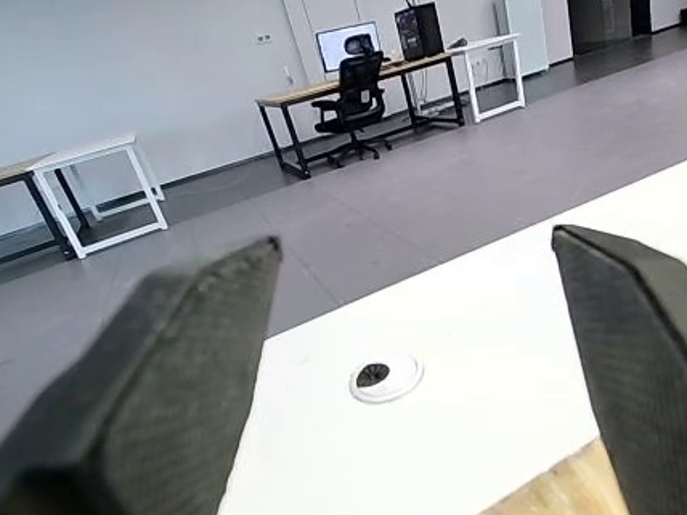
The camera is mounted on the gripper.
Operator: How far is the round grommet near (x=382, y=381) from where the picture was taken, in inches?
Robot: In camera coordinates, the round grommet near (x=382, y=381) has a depth of 15.5 inches.
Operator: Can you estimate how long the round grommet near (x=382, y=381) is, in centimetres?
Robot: A ruler laid along the round grommet near (x=382, y=381) would read about 6.0 centimetres.
